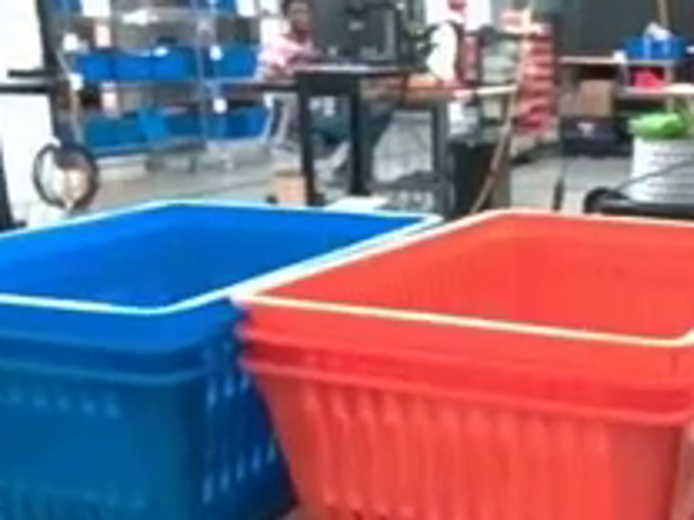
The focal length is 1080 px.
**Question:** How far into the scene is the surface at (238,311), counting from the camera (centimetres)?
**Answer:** about 26.5 cm

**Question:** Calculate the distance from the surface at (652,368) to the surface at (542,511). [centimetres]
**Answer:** about 4.5 cm

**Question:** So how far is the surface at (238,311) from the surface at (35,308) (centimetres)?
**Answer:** about 4.6 cm

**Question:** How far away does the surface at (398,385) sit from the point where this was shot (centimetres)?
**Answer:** about 24.3 cm

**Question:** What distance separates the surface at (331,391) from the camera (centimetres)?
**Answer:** about 25.4 cm

